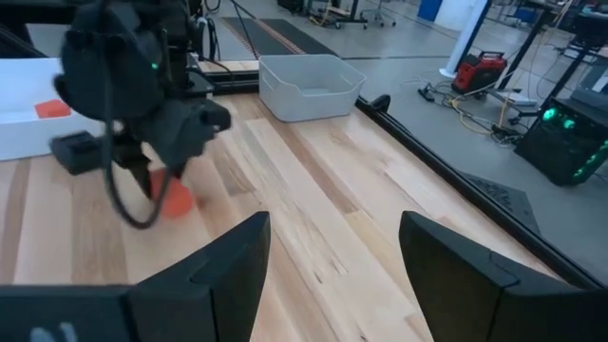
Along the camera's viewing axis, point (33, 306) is 4cm out.
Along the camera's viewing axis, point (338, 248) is 39cm out.
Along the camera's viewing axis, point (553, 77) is 342cm out.
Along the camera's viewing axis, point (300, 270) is 35cm out.
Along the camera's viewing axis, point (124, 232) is 35cm out.
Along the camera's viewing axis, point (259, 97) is 67cm out.
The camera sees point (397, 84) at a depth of 322cm.
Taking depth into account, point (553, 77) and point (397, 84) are 182cm apart.
